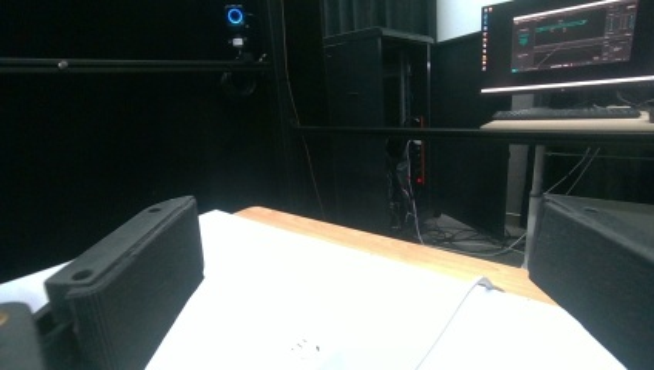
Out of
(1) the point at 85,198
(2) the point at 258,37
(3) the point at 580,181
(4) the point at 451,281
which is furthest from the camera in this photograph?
(3) the point at 580,181

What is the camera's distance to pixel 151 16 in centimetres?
98.0

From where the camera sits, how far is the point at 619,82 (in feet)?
4.291

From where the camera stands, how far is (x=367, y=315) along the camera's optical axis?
35.7 cm

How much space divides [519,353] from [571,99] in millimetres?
1609

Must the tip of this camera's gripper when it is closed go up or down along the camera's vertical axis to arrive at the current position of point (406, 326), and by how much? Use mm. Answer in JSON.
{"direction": "down", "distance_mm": 136}

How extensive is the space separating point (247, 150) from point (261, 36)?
0.431 meters

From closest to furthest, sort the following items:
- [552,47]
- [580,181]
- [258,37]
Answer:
[258,37] → [552,47] → [580,181]

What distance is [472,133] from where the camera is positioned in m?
0.957

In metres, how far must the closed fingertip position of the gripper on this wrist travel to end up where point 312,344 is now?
0.209

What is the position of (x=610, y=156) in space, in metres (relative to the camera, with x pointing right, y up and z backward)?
(1.344, 0.134, -1.576)

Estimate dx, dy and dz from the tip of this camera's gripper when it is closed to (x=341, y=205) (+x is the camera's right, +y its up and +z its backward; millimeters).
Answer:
(78, -115, -1817)

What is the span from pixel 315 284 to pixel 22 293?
1.291 feet

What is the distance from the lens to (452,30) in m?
2.282

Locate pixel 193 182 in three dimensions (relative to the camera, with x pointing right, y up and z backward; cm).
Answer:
(-44.0, 0.7, -110.8)

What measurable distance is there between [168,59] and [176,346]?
94.8cm

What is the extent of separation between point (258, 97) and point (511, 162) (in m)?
1.506

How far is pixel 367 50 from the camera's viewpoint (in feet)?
5.596

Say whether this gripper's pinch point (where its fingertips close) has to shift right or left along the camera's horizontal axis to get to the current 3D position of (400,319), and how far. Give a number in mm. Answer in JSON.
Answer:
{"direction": "right", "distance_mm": 67}

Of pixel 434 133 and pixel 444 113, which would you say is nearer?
pixel 434 133

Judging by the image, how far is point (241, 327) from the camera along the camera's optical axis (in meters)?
0.351

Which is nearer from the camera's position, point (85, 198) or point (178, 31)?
point (85, 198)

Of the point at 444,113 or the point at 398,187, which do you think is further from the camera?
the point at 444,113

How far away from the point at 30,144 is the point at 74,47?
0.268 meters

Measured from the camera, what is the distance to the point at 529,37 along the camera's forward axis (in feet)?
4.712

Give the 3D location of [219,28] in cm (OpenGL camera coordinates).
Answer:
(-36.8, 53.9, -115.1)

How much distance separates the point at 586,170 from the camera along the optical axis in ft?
5.412
